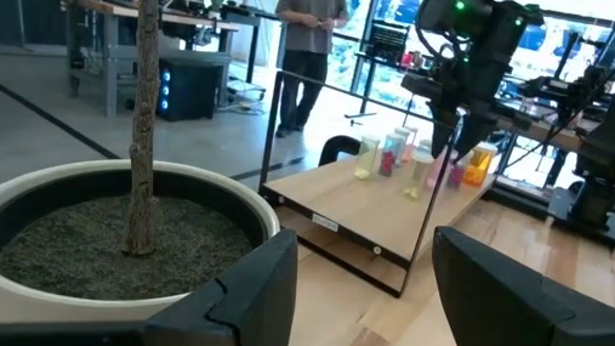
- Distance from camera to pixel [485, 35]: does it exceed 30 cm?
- yep
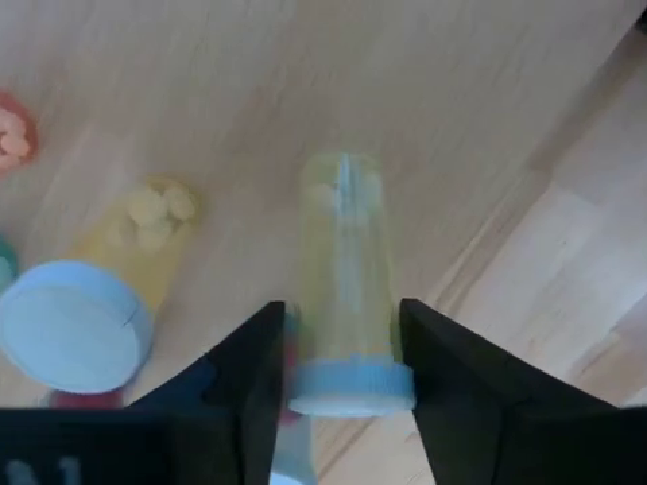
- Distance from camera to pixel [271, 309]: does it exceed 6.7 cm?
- yep
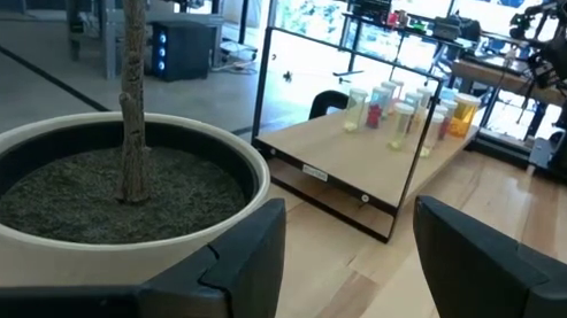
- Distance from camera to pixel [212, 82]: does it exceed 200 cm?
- yep
